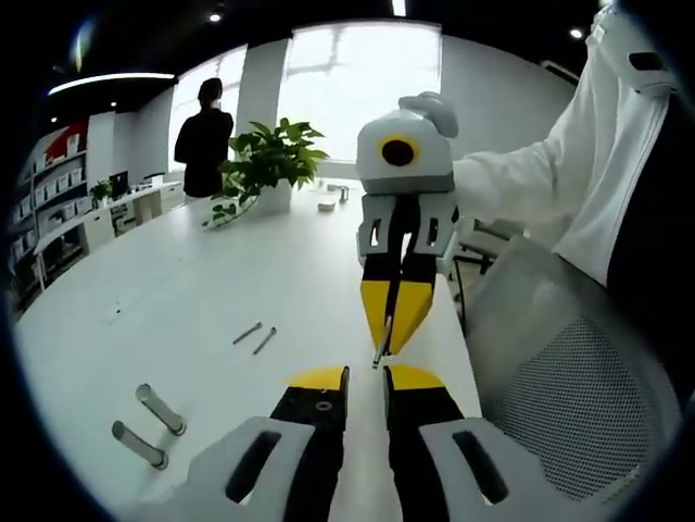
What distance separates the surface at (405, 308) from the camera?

138 millimetres.

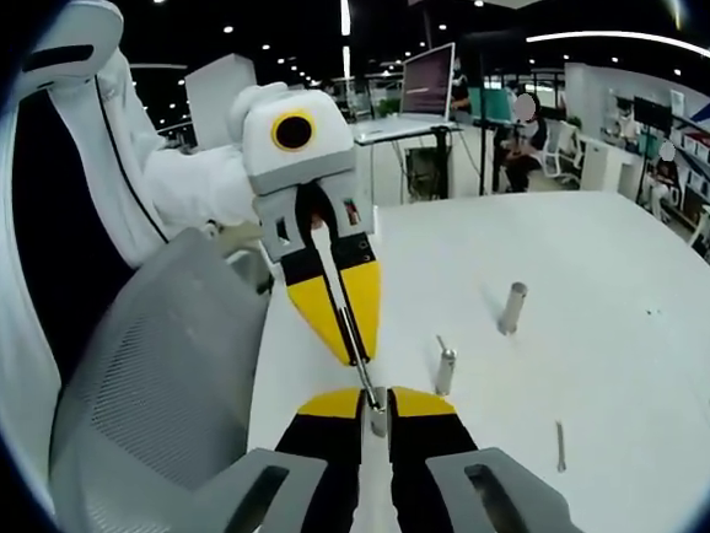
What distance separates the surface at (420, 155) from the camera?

2348 millimetres.

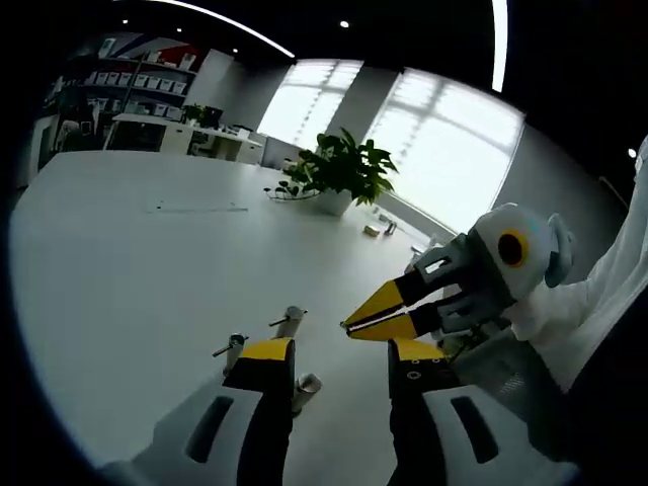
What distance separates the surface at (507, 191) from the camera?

1725 millimetres.

